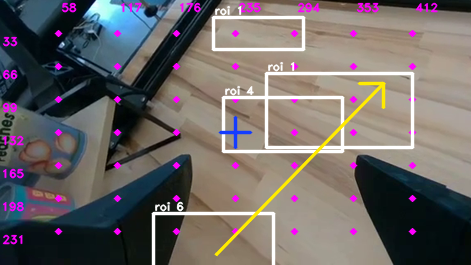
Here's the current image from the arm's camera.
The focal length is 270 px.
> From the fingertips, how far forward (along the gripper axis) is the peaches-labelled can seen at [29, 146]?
16.0 centimeters
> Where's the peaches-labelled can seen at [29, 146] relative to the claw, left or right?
Left
